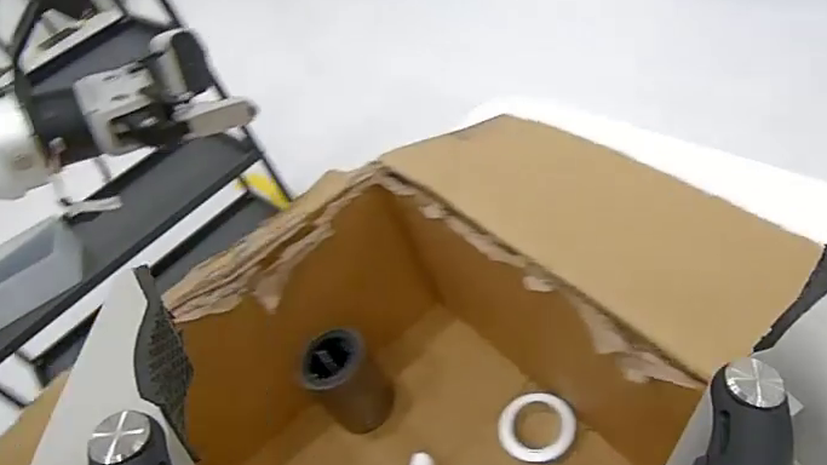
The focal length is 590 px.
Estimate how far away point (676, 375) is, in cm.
24.7
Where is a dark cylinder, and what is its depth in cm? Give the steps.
Pixel: (338, 371)
Edge pixels: (317, 338), (376, 427)
Size in pixels = √((376 - 317)² + (427 - 338)²) = 107 px
True size ≈ 7.8 cm
Distance from the camera = focal length · true size / size in pixels = 590 · 7.8 / 107 = 43.0 cm
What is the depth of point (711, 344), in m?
0.245
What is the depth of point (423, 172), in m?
0.386
